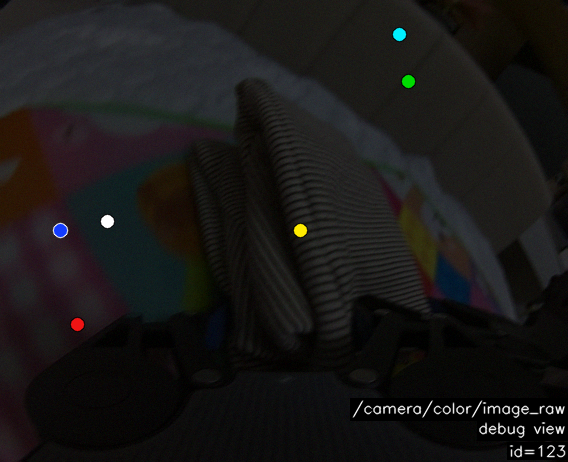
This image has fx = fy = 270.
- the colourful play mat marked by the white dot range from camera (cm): 13.2
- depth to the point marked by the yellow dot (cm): 11.4
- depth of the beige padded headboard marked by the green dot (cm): 48.2
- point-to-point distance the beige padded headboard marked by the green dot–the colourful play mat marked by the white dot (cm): 62.0
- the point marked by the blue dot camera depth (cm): 10.9
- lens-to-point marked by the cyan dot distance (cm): 41.3
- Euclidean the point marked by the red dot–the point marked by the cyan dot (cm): 67.2
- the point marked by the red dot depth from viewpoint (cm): 9.4
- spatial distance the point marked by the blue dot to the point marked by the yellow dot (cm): 13.2
